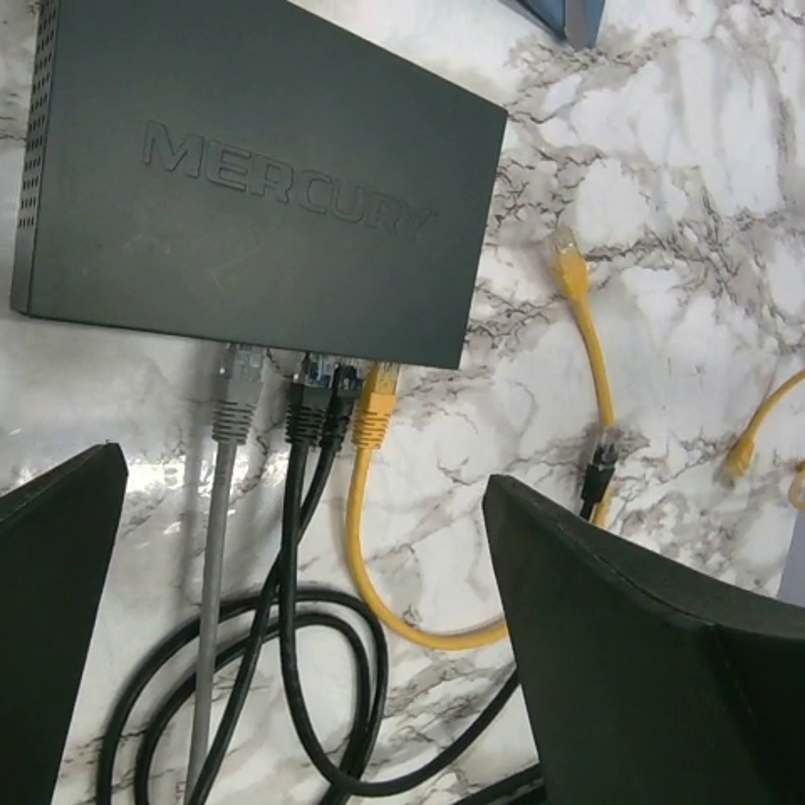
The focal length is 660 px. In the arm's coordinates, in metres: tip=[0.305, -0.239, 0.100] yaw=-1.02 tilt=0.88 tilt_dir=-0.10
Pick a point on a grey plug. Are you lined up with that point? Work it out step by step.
Grey plug: at (237, 374)
Where the gripper would land if lowered vertically: (157, 424)
Error right in the picture ~ 0.021 m
Error up in the picture ~ 0.017 m
Picture right, in the arm's axes = (cos(yaw), sin(yaw)) = (cos(-1.02), sin(-1.02)) = (0.523, -0.852)
Picture up, in the arm's axes = (-sin(yaw), cos(yaw)) = (0.852, 0.523)
Move = error right * picture right + error up * picture up = 0.021 * (0.523, -0.852) + 0.017 * (0.852, 0.523) = (0.025, -0.009) m
New position = tip + move = (0.305, -0.239) + (0.025, -0.009) = (0.330, -0.248) m
Length of the move = sqrt(0.025**2 + (-0.009)**2) = 0.027 m
Lined up (within 0.02 m)? 0.027 >= 0.02, so no
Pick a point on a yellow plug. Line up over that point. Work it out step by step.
Yellow plug: at (374, 401)
Where the gripper would land if lowered vertically: (157, 424)
Error right in the picture ~ 0.078 m
Error up in the picture ~ 0.000 m
Picture right, in the arm's axes = (cos(yaw), sin(yaw)) = (cos(-1.02), sin(-1.02)) = (0.523, -0.852)
Picture up, in the arm's axes = (-sin(yaw), cos(yaw)) = (0.852, 0.523)
Move = error right * picture right + error up * picture up = 0.078 * (0.523, -0.852) + 0.000 * (0.852, 0.523) = (0.041, -0.066) m
New position = tip + move = (0.305, -0.239) + (0.041, -0.066) = (0.346, -0.305) m
Length of the move = sqrt(0.041**2 + (-0.066)**2) = 0.078 m
Already lined up (within 0.02 m)? 0.078 >= 0.02, so no
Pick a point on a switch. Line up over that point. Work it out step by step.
Switch: at (242, 168)
Where the gripper would land if lowered vertically: (157, 424)
Error right in the picture ~ 0.018 m
Error up in the picture ~ 0.078 m
Picture right, in the arm's axes = (cos(yaw), sin(yaw)) = (cos(-1.02), sin(-1.02)) = (0.523, -0.852)
Picture up, in the arm's axes = (-sin(yaw), cos(yaw)) = (0.852, 0.523)
Move = error right * picture right + error up * picture up = 0.018 * (0.523, -0.852) + 0.078 * (0.852, 0.523) = (0.076, 0.025) m
New position = tip + move = (0.305, -0.239) + (0.076, 0.025) = (0.381, -0.214) m
Length of the move = sqrt(0.076**2 + 0.025**2) = 0.080 m
Already lined up (within 0.02 m)? 0.080 >= 0.02, so no
